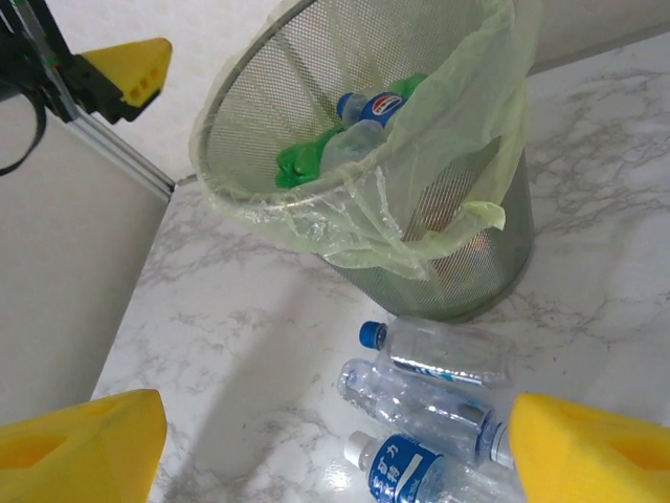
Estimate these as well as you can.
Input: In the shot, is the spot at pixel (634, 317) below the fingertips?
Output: no
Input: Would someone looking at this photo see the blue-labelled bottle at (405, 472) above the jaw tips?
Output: no
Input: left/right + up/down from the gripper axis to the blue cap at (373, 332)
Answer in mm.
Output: right 39 mm and down 197 mm
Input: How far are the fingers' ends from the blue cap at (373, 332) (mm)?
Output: approx. 369 mm
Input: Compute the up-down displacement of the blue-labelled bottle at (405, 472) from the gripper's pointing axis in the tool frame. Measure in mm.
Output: down 243 mm
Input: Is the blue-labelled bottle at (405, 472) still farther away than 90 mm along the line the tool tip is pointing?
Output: yes
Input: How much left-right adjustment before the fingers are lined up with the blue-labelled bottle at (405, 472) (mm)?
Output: right 58 mm
